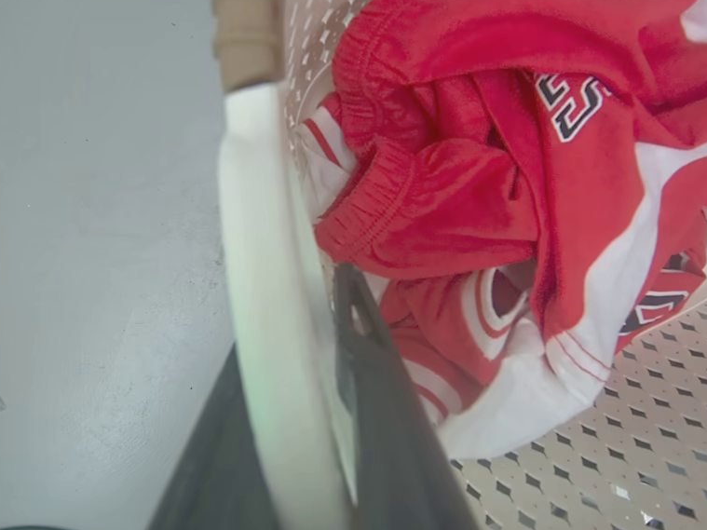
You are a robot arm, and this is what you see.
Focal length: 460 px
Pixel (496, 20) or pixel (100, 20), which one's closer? Pixel (496, 20).
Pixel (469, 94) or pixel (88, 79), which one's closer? Pixel (469, 94).
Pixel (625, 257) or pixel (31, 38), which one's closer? Pixel (625, 257).
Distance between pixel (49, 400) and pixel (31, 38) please 31.8 centimeters.
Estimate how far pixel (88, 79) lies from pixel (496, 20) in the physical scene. 35.8 centimeters.
